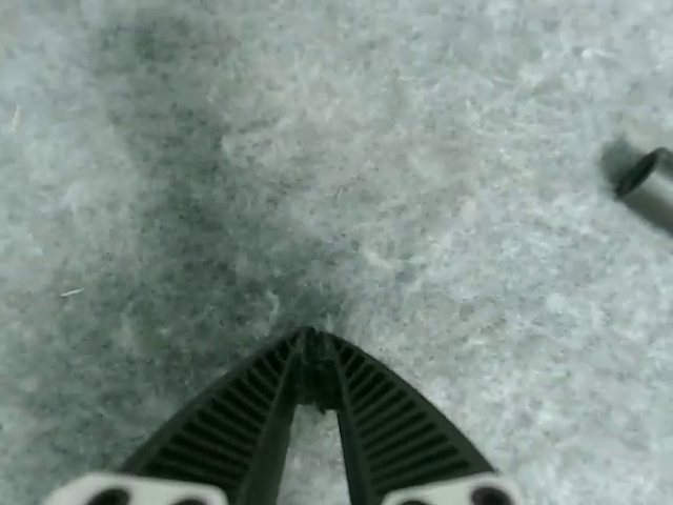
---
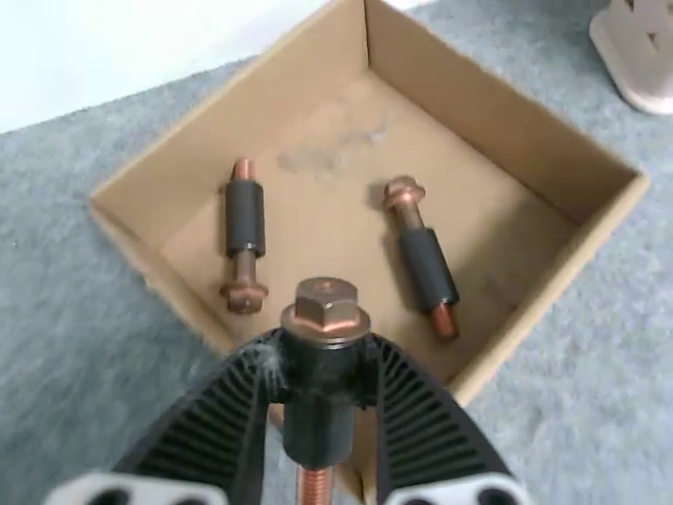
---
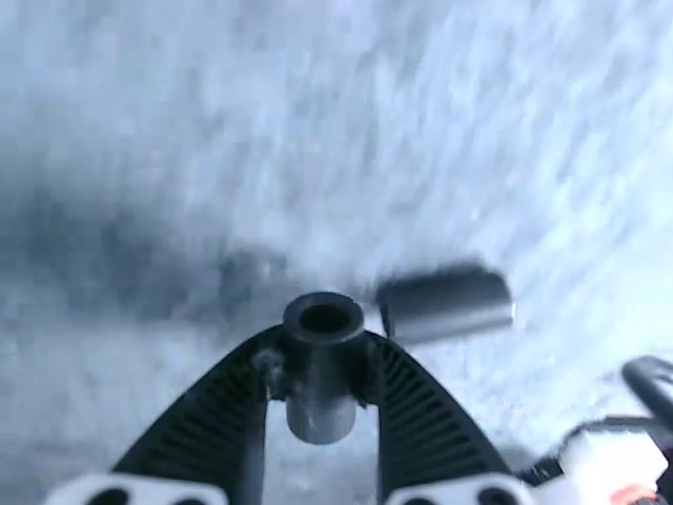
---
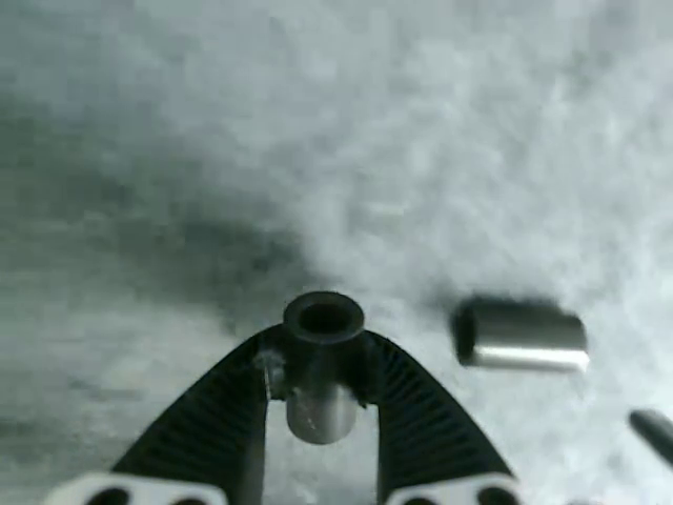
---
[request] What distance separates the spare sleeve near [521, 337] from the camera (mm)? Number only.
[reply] 128
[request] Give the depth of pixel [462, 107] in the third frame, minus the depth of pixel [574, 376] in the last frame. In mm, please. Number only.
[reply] -61
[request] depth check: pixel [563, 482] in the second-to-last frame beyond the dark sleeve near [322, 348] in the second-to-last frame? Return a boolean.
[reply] True
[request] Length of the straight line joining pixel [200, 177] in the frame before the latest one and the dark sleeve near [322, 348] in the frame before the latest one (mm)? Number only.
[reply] 43
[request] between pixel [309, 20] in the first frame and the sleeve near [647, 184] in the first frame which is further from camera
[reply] pixel [309, 20] in the first frame
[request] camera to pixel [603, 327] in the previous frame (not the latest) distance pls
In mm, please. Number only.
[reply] 167
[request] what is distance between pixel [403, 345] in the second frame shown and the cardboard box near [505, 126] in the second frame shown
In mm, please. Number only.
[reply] 108
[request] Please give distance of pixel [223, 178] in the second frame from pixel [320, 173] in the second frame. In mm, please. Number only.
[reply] 48
